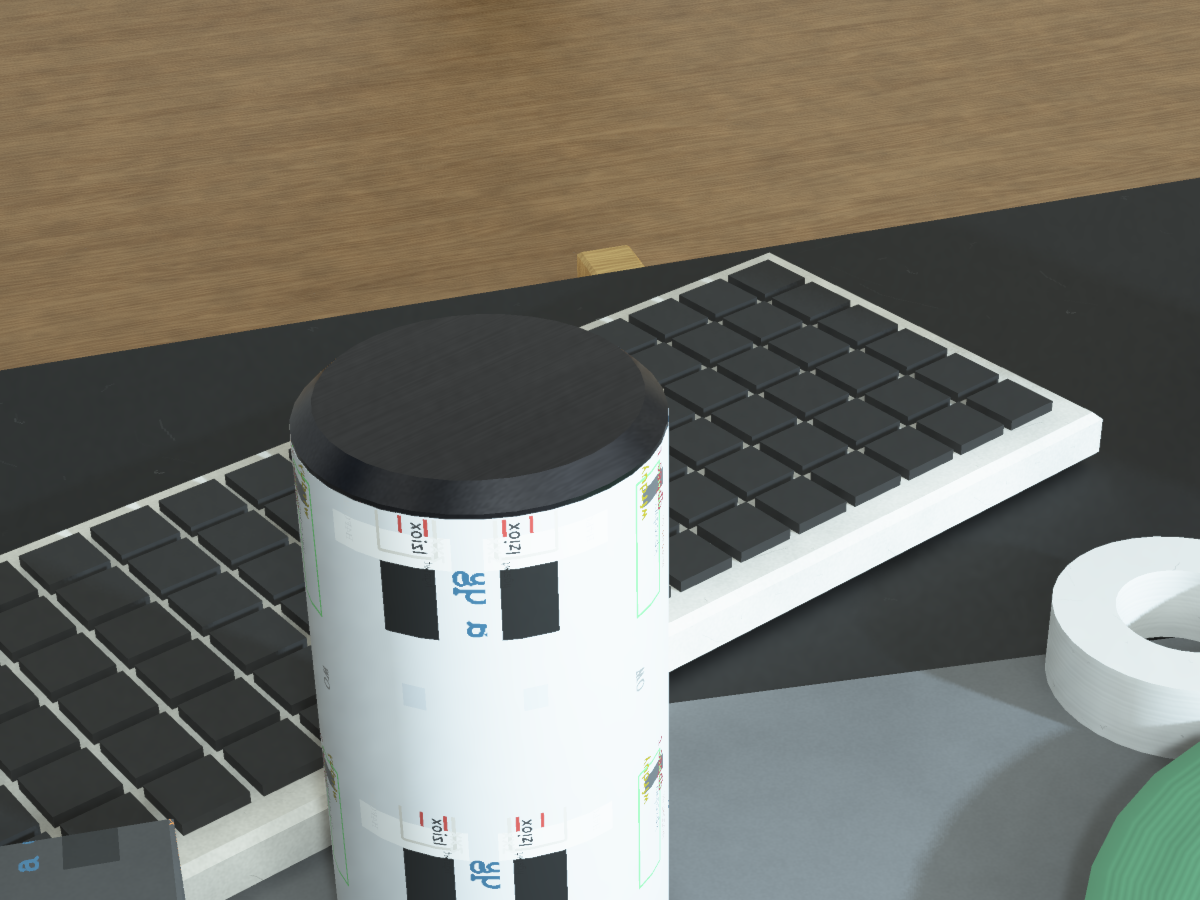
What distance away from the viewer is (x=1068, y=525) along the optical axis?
57.0cm

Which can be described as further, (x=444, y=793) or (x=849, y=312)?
(x=849, y=312)

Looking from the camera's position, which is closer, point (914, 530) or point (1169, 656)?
point (1169, 656)

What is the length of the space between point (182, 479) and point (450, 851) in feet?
0.739

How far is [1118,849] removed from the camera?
44.0 cm

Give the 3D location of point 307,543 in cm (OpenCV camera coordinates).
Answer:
(-5.1, 1.6, 38.5)

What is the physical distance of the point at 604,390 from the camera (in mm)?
385

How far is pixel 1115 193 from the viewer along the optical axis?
741 millimetres

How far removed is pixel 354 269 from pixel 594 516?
2.402 metres

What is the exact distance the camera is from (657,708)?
40.6 centimetres

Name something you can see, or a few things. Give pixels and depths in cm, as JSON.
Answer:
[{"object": "can", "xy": [489, 611], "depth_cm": 36.9}]

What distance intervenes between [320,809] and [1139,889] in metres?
0.165

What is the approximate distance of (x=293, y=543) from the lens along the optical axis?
21.09 inches

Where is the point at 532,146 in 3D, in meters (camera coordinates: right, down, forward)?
(-0.093, -0.417, 3.052)

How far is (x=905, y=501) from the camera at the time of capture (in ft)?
1.814

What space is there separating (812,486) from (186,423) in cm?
18.2

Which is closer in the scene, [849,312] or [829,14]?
[849,312]

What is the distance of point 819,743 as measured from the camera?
0.494 meters
